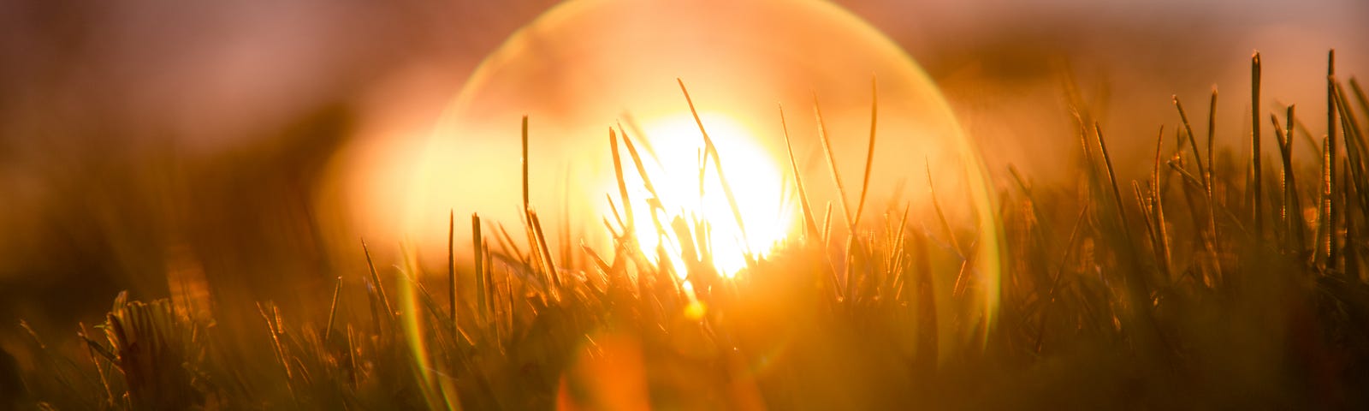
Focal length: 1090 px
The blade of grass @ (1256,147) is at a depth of 23.4 cm.
